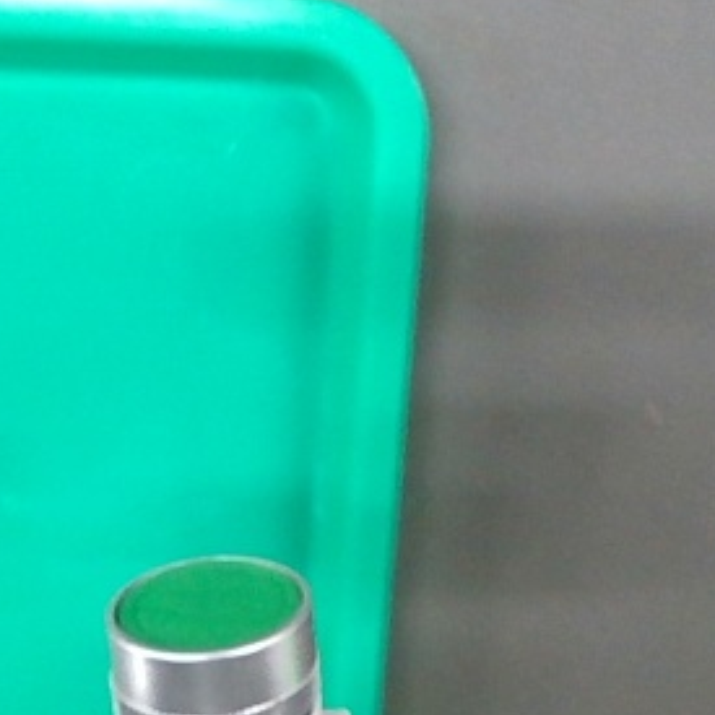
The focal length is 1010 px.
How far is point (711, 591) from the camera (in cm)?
36.3
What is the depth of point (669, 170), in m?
0.307
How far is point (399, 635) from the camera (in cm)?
37.1
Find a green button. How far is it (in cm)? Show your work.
Pixel: (201, 604)
Edge pixels: (117, 615), (303, 592)
Size in pixels = sqrt((303 - 117)**2 + (615 - 592)**2) = 187 px
Real size ~ 2.5 cm
Distance from the camera = focal length * real size / size in pixels = 1010 * 2.5 / 187 = 13.5 cm
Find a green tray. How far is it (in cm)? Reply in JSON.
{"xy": [102, 224], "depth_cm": 31.5}
